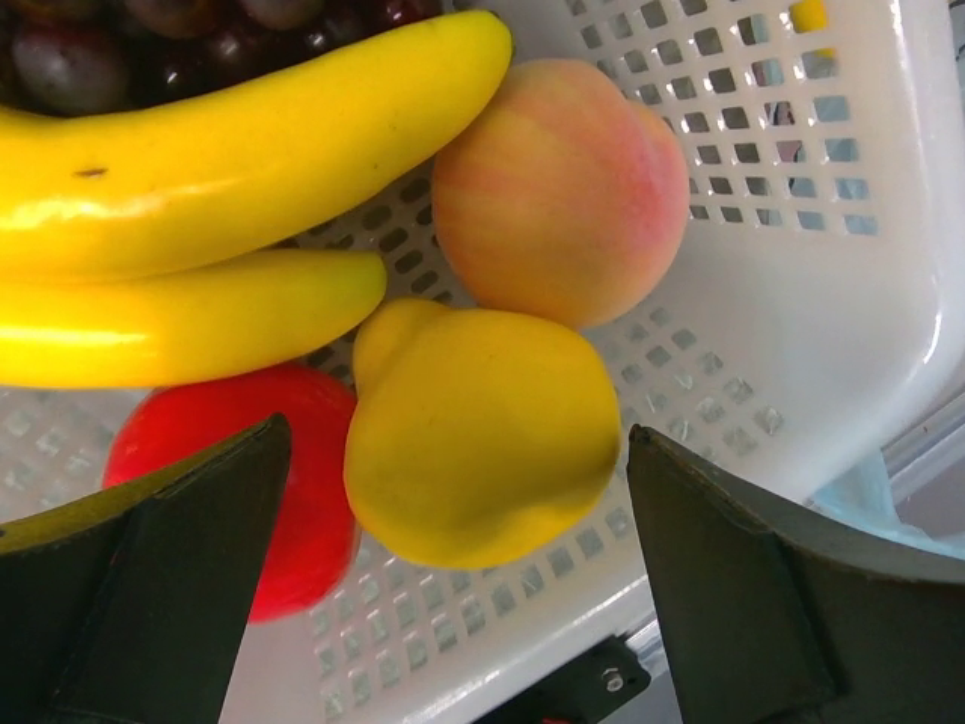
distance camera to the red apple: 16 cm
peach position in the image: column 558, row 187
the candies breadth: not found
lemon visible: yes
the pale blue book_width: can't see any pale blue book
